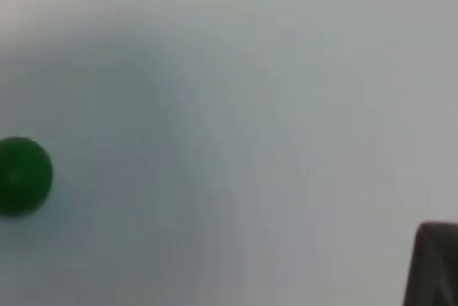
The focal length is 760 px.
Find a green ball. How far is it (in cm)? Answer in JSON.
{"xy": [14, 177], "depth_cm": 42.0}
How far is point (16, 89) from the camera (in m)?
0.491
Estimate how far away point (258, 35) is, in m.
0.511
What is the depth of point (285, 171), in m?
0.451
